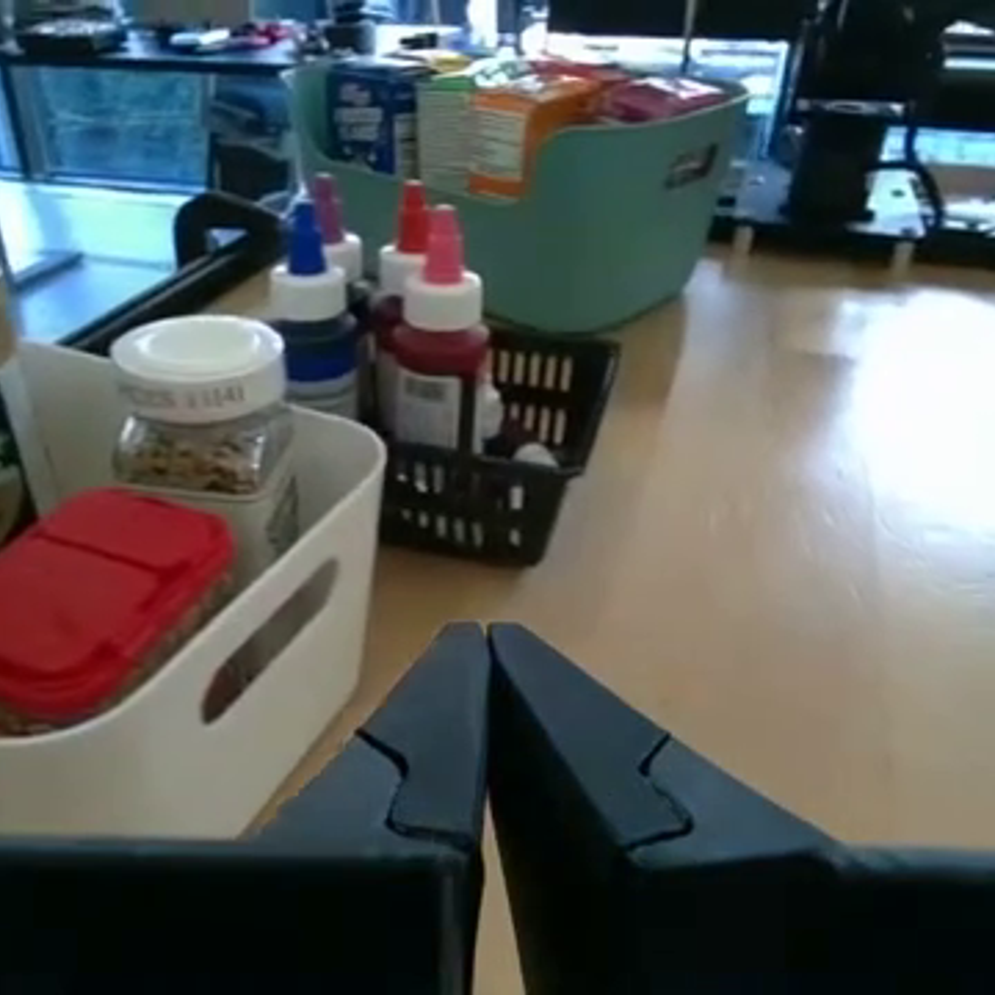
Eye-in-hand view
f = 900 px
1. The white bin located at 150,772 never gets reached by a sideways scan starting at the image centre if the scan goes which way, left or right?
right
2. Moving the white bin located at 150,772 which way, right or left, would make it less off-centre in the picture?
right
